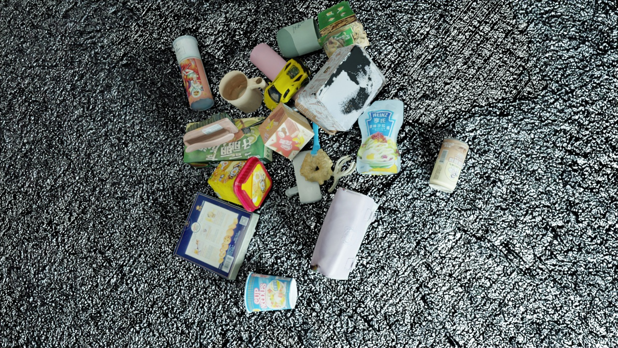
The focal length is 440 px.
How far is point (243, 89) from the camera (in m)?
1.147
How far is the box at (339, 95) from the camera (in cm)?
109.5
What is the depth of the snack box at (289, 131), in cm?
111.1
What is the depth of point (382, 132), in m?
1.071
